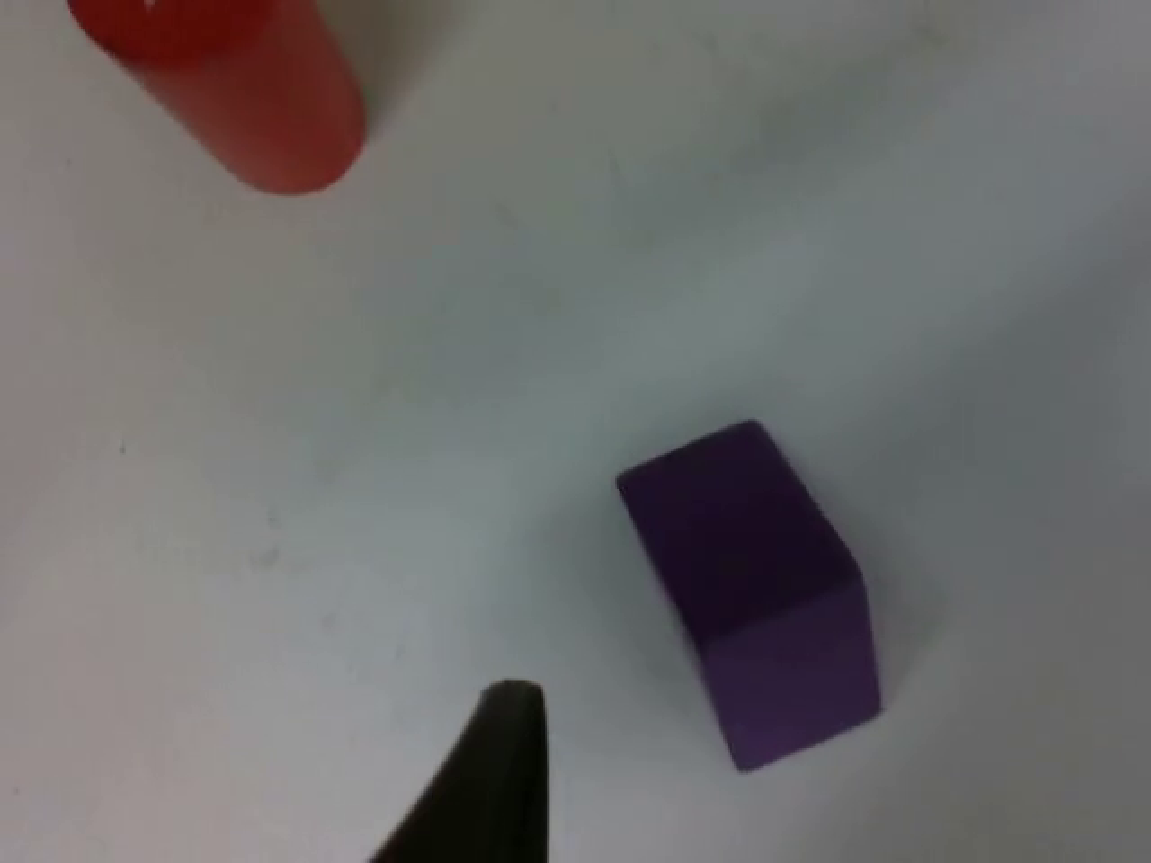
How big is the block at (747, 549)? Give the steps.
True size ≈ 5.9 cm
Edge pixels: (701, 439), (827, 739)
Apparent size = √((827 - 701)² + (739 - 439)²) = 325 px
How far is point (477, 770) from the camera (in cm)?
9.3
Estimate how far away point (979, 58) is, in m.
0.210
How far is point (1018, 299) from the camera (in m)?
0.207
